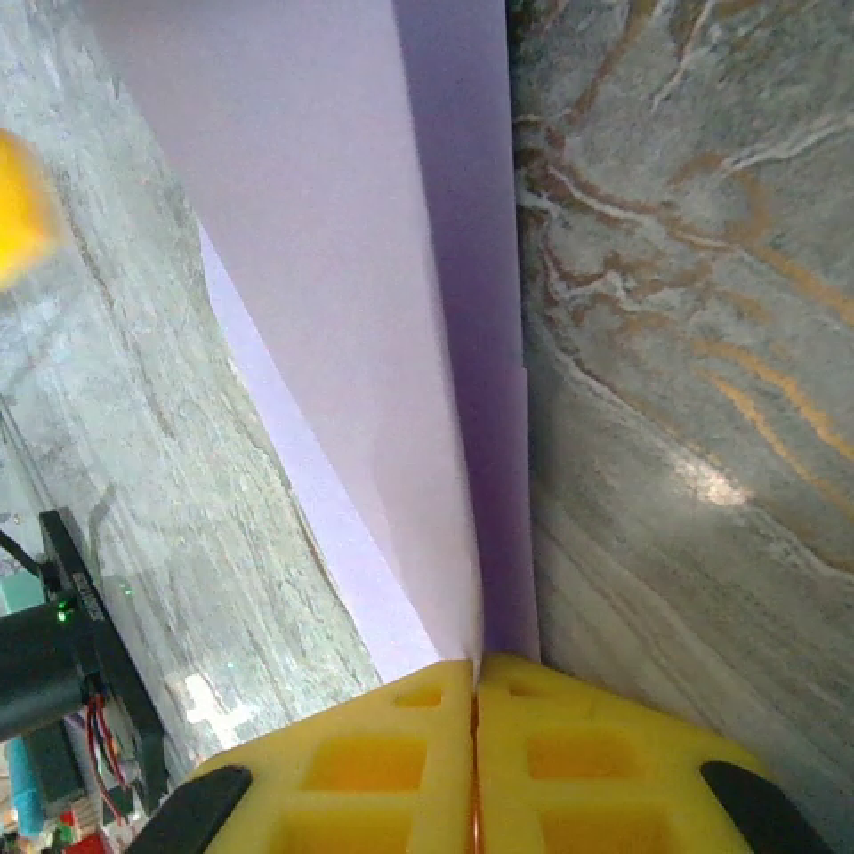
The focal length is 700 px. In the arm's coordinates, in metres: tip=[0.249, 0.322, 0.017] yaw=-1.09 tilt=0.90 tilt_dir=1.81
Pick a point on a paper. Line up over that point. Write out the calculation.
Paper: at (347, 303)
Spot straight below the gripper: (502, 678)
Offset right in the image ≈ -0.028 m
Offset up in the image ≈ 0.050 m
Image right, in the arm's axes = (cos(yaw), sin(yaw)) = (cos(-1.09), sin(-1.09)) = (0.462, -0.887)
Image up, in the arm's axes = (-sin(yaw), cos(yaw)) = (0.887, 0.462)
Move = offset right × image right + offset up × image up = -0.028 × (0.462, -0.887) + 0.050 × (0.887, 0.462) = (0.031, 0.048) m
New position = tip + move = (0.249, 0.322) + (0.031, 0.048) = (0.280, 0.370) m
Length of the move = √(0.031² + 0.048²) = 0.057 m
Lined up to begin with (within 0.02 m)? 0.057 ≥ 0.02, so no
